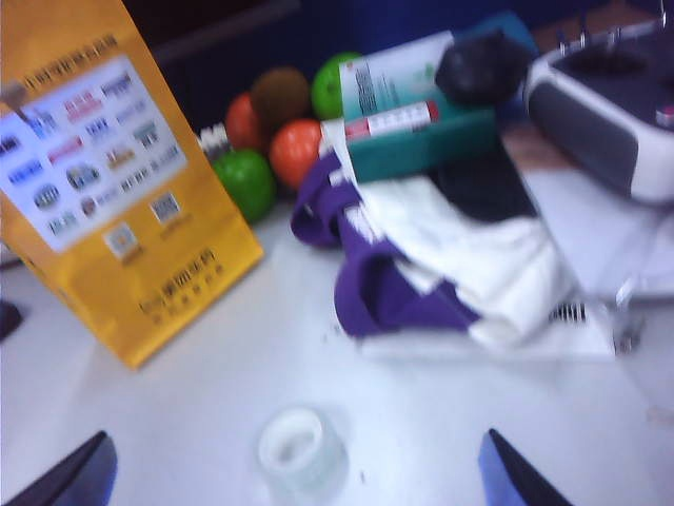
how about point [207, 392], is it farther than 7 in from the camera
=> yes
Which lies at the greater depth: point [223, 450] or point [374, 89]?
=> Looks like point [374, 89].
What distance separates point [461, 78] from the camera? Answer in inches. No need to be exact.
=> The depth is 13 in.
Could you estimate how far point [477, 425] is from the camera? Answer in inches. No need to be exact.
=> 10 in, roughly.
How far are point [223, 450] and point [374, 89] from each other? Answer in inches. No need to be exact.
=> The distance is about 12 in.
Does the camera see point [493, 403] at a greater distance than point [40, 413]?
=> no
